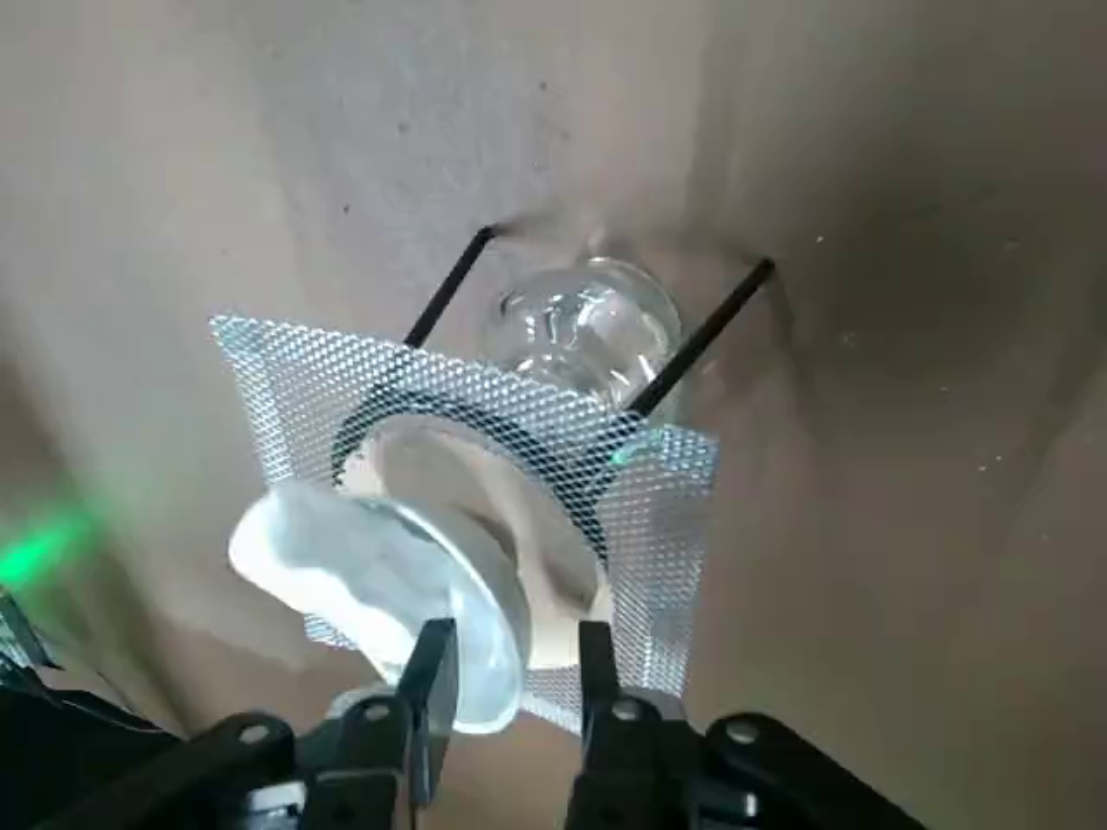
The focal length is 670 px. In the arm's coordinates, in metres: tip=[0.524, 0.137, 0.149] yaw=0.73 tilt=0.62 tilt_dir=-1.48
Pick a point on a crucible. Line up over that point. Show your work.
Crucible: at (488, 609)
Where the gripper would land: (519, 652)
Offset right in the image ≈ -0.008 m
Offset up in the image ≈ 0.011 m
Image right, in the arm's axes = (cos(yaw), sin(yaw)) = (cos(0.73), sin(0.73)) = (0.745, 0.667)
Image up, in the arm's axes = (-sin(yaw), cos(yaw)) = (-0.667, 0.745)
Move = offset right × image right + offset up × image up = -0.008 × (0.745, 0.667) + 0.011 × (-0.667, 0.745) = (-0.013, 0.003) m
Target = tip + move = (0.524, 0.137) + (-0.013, 0.003) = (0.511, 0.140) m
Distance to move = √((-0.013)² + 0.003²) = 0.013 m
Lined up before the move (within 0.02 m)? 0.013 < 0.02, so yes
